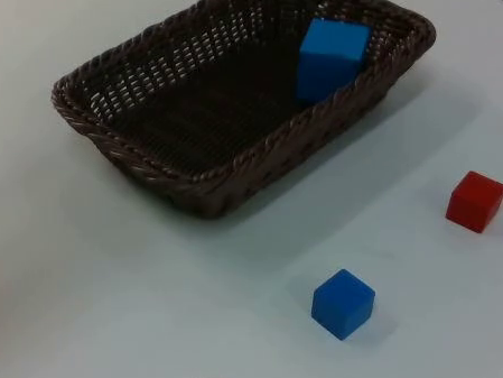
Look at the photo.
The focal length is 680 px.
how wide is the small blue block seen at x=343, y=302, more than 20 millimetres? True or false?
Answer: true
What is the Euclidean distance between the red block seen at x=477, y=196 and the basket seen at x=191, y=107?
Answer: Best guess: 261 millimetres.
